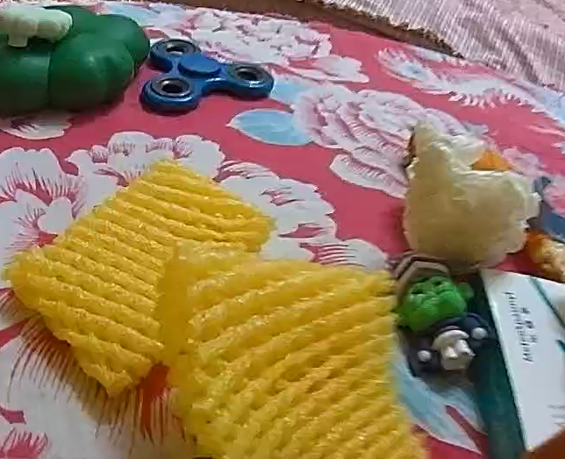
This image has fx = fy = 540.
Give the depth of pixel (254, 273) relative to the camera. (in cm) 13.1 cm
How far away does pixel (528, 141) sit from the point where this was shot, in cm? 33.5 cm
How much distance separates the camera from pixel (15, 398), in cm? 13.4 cm
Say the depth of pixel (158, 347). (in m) 0.143 m
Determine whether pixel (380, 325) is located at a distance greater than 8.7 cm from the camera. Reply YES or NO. YES
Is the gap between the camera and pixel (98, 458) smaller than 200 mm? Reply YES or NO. YES
